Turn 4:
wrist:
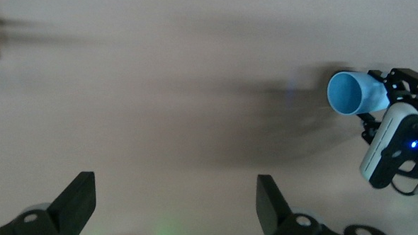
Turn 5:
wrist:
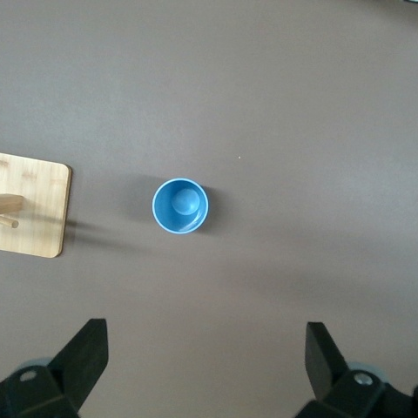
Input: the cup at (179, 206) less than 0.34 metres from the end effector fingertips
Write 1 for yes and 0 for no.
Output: 0
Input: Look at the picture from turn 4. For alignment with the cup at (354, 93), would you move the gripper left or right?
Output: right
